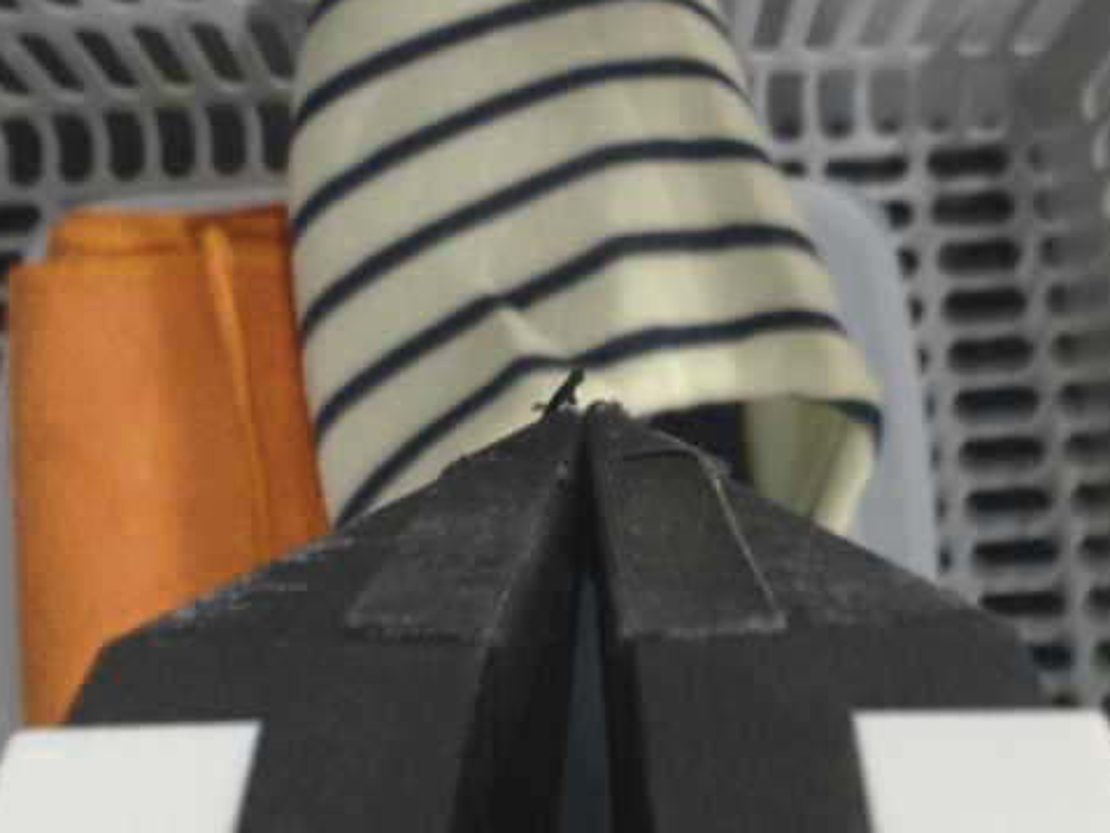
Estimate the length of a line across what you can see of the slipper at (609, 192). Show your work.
Physical span ≈ 10.5 cm
Endpoints: (287, 182), (791, 198)
Span in pixels = √((791 - 287)² + (198 - 182)²) = 504 px
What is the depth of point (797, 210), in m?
0.300
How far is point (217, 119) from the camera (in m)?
0.441
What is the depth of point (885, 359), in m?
0.337
